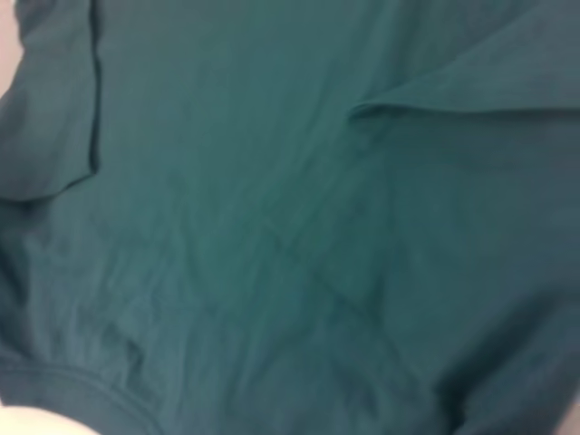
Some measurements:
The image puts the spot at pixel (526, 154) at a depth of 214 millimeters.
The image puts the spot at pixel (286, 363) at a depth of 256 millimeters.
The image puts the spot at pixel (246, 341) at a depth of 273 millimeters.
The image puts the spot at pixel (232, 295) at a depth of 287 millimeters.
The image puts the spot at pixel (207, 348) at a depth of 286 millimeters.
